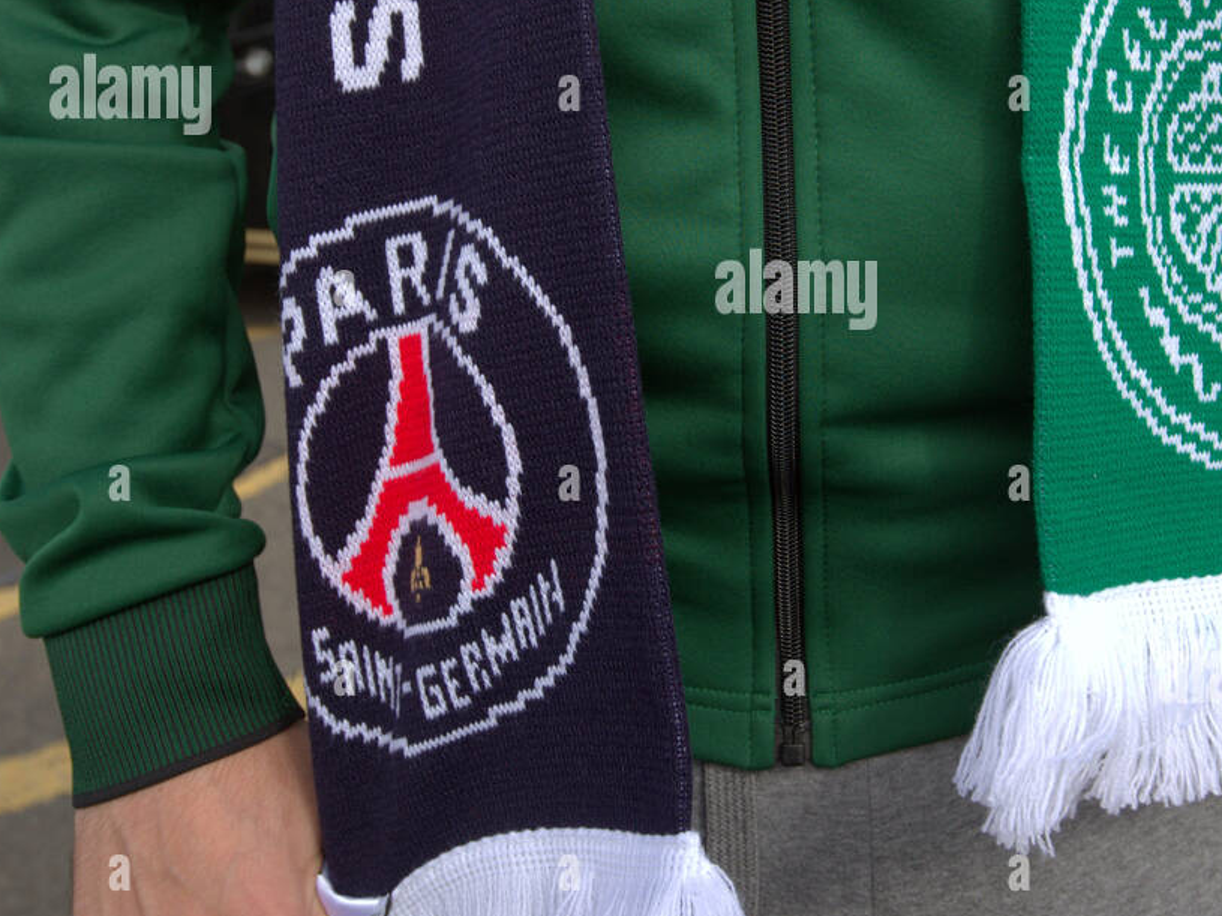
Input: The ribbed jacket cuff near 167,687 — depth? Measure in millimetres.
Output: 570 mm
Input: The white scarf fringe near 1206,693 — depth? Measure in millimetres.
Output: 575 mm
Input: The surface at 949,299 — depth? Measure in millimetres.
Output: 584 mm
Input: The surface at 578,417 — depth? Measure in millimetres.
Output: 537 mm
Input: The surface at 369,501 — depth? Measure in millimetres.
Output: 568 mm
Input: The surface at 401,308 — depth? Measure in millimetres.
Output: 564 mm
